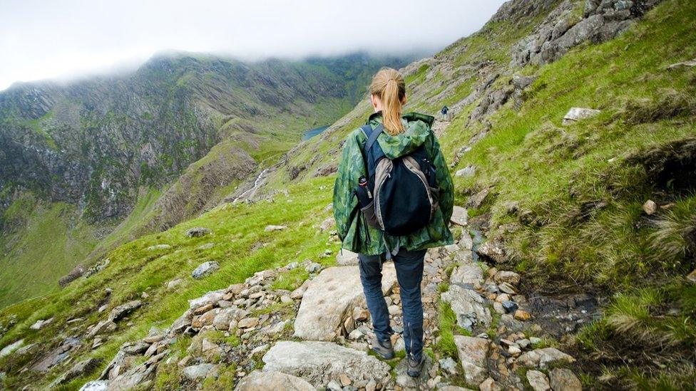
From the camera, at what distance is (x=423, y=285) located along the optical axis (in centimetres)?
696

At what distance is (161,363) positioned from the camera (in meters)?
6.14

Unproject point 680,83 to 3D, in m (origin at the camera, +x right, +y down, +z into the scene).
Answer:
(8.35, -2.81, 7.34)

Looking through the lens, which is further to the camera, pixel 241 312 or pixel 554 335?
pixel 241 312

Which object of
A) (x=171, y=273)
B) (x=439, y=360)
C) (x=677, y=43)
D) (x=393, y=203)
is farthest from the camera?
(x=171, y=273)

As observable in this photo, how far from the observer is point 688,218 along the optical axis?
14.4 ft

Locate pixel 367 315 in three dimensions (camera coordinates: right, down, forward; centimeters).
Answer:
(43, 264, 640)

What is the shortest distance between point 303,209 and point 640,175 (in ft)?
66.9

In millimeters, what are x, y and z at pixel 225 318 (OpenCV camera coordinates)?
(-2972, 2998, 7105)

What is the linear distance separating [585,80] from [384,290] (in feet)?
40.5

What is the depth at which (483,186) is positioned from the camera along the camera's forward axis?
1050 centimetres

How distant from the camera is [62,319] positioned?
47.6 feet

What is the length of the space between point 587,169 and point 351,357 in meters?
6.56

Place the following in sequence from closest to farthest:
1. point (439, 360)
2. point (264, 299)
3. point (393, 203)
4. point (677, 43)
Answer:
point (393, 203)
point (439, 360)
point (264, 299)
point (677, 43)

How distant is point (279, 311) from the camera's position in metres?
7.19

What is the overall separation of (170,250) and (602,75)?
26.2 metres

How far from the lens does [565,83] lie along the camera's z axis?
12805mm

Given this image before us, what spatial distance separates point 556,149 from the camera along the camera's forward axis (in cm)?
880

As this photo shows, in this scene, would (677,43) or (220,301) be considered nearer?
(220,301)

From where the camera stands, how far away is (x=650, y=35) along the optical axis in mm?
11789

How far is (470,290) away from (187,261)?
53.8 ft

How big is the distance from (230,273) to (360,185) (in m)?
8.76

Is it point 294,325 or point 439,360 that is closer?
point 439,360
